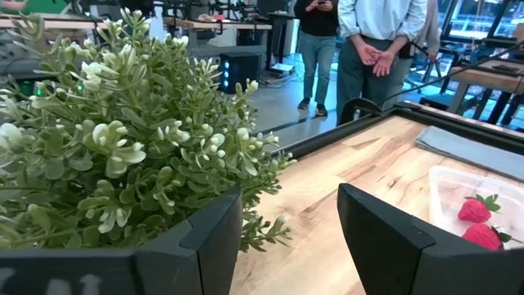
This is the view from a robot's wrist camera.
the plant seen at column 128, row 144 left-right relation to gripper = Left.
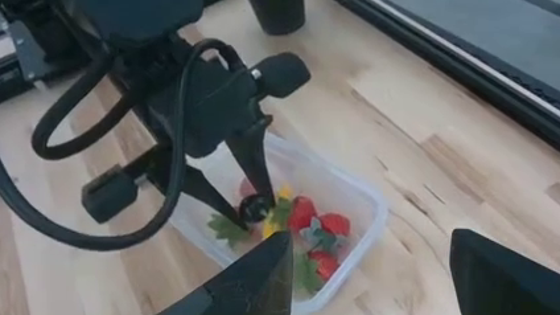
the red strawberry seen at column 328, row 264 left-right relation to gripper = Left.
